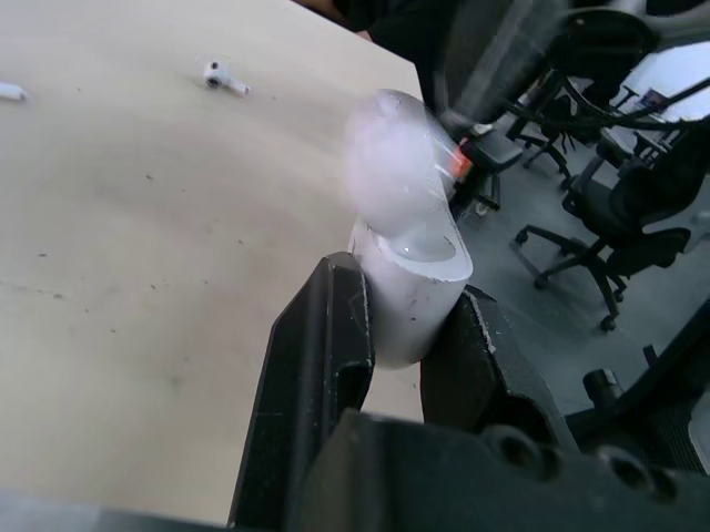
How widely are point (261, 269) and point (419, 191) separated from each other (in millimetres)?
130

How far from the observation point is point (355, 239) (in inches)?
3.27

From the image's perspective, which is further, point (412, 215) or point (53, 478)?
point (53, 478)

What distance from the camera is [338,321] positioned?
6.6 cm

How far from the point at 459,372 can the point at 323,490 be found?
0.102 feet

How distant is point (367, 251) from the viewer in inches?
3.03

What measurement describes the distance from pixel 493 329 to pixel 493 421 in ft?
0.047

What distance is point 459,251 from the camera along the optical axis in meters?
0.078

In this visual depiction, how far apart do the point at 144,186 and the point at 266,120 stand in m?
0.117

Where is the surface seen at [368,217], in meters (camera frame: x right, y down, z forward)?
(0.002, -0.009, 0.079)

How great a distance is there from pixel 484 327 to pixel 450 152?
0.034 meters

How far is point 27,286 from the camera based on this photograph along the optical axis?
15.5cm

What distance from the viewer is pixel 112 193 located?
207 millimetres

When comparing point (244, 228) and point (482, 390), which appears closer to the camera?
point (482, 390)

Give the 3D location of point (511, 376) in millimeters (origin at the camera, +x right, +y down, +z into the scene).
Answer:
(23, 16, 63)

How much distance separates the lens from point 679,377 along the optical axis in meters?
0.410

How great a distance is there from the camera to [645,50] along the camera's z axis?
243 millimetres

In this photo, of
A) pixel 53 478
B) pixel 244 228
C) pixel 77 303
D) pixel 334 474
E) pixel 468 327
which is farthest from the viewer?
pixel 244 228

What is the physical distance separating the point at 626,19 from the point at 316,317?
275mm

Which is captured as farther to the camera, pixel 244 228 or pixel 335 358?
pixel 244 228

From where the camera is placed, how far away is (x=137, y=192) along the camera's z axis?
213 mm

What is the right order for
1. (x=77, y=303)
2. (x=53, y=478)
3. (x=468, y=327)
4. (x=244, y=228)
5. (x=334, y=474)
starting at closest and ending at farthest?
(x=334, y=474) → (x=468, y=327) → (x=53, y=478) → (x=77, y=303) → (x=244, y=228)

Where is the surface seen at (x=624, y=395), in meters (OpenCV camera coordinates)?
(0.293, 0.140, 0.470)
